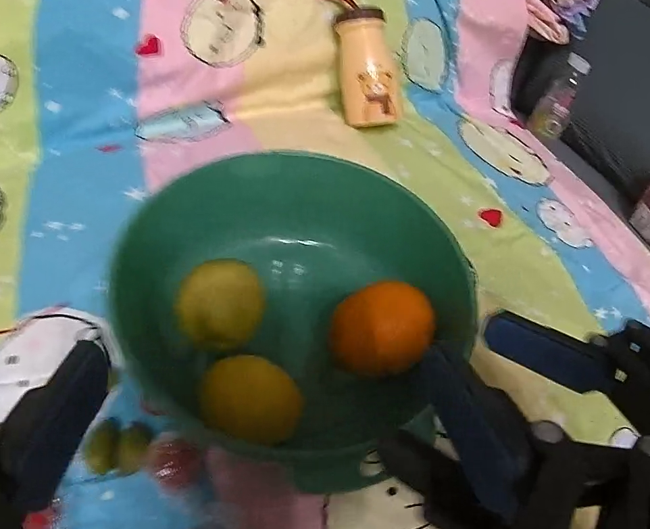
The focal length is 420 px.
- The spot at pixel x=248, y=195 is how far from the camera? Tell me briefly.
- It's 290 mm away.
- Work out how far the spot at pixel x=447, y=25 is from the spot at pixel x=248, y=195. Tell me briefly.
- That's roughly 455 mm.
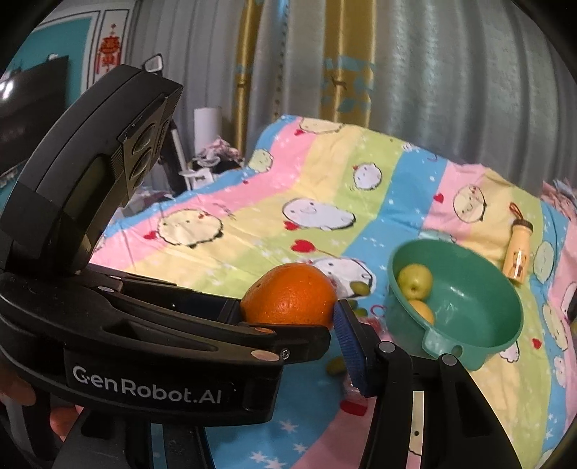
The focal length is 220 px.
- The spot at pixel x=189, y=329 is how far from the camera? Tell me briefly.
- It's 63 mm away.
- Work out how far the spot at pixel x=380, y=354 is from the spot at pixel x=206, y=69. Tell me briefly.
- That's roughly 1596 mm.
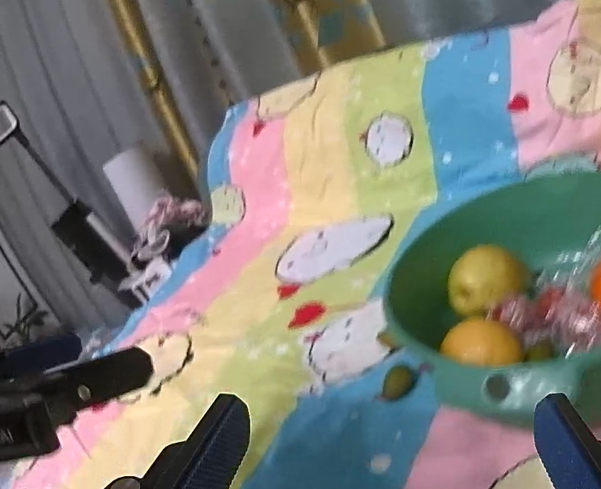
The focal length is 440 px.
- The spot at pixel x=326, y=258 is how far from the camera? Tell me briefly.
- It's 541 mm away.
- Work out how far the spot at pixel x=297, y=449 is from the spot at pixel x=112, y=86. Tell me briefly.
- That's roughly 1446 mm.
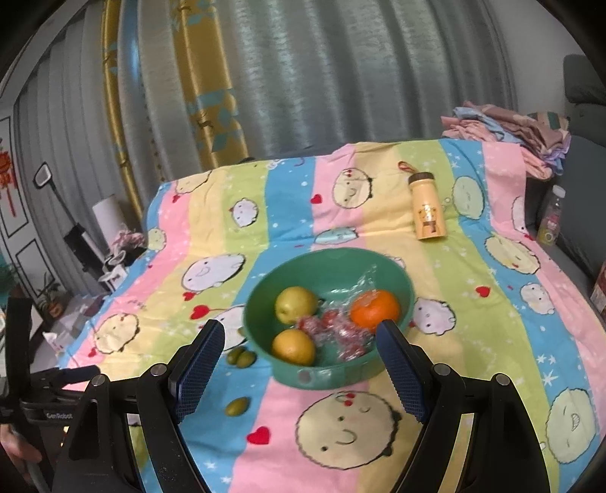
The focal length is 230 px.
- The spot at pixel x=151, y=332 is how far from the camera? Tell me briefly.
- It's 374 mm away.
- Work out how far the spot at pixel x=151, y=332 is from the spot at pixel x=308, y=188. Tell me briefly.
- That's roughly 468 mm.
